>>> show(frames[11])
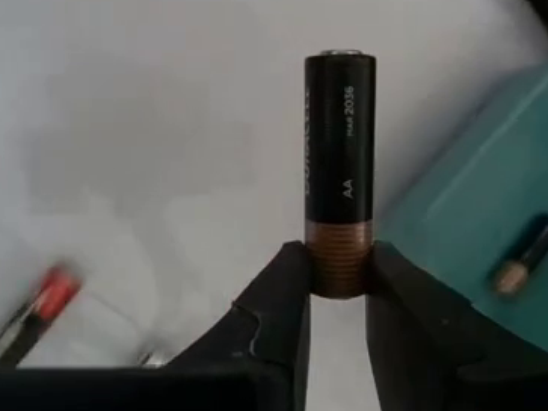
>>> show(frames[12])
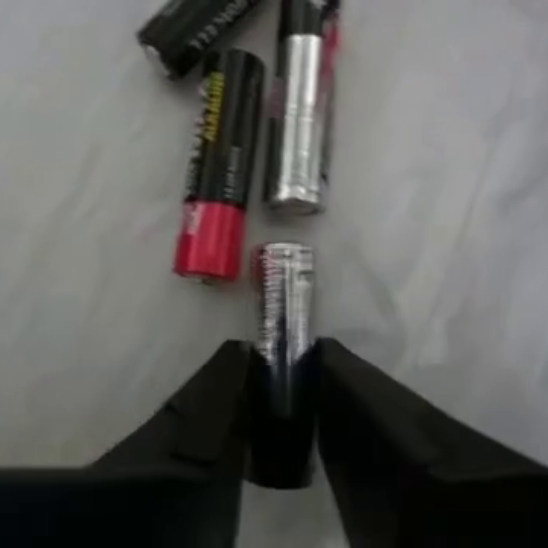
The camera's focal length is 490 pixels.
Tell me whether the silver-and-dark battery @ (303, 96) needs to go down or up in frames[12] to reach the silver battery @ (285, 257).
down

